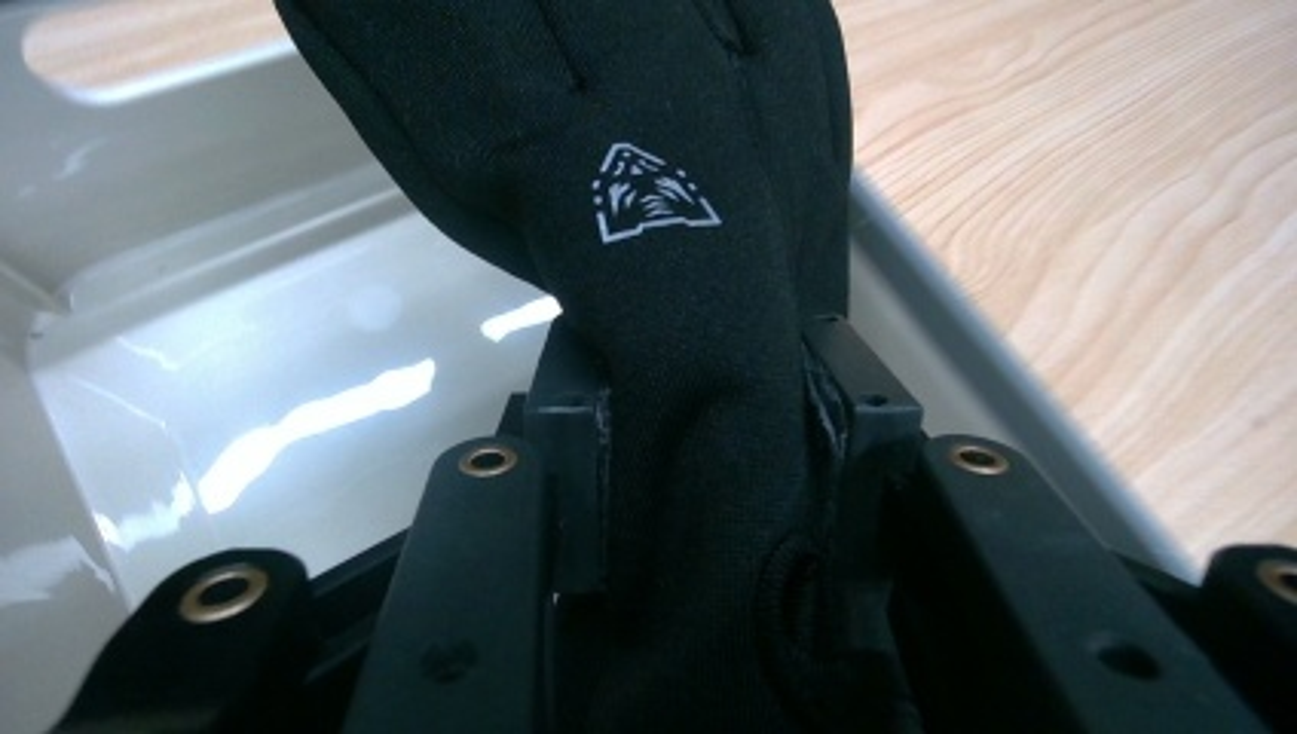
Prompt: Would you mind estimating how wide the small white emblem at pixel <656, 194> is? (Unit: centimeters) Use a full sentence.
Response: Edge to edge, the small white emblem at pixel <656, 194> spans 1.4 cm.

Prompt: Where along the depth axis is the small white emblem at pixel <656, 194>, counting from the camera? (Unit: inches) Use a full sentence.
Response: The camera sees the small white emblem at pixel <656, 194> at a depth of 3.6 in.

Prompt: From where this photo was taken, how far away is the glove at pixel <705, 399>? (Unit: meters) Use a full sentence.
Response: The estimated depth of the glove at pixel <705, 399> from the camera is 0.086 m.

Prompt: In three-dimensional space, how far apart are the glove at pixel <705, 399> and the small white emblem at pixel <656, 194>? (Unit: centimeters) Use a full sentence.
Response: A straight line from the glove at pixel <705, 399> to the small white emblem at pixel <656, 194> would be 2.9 cm long.

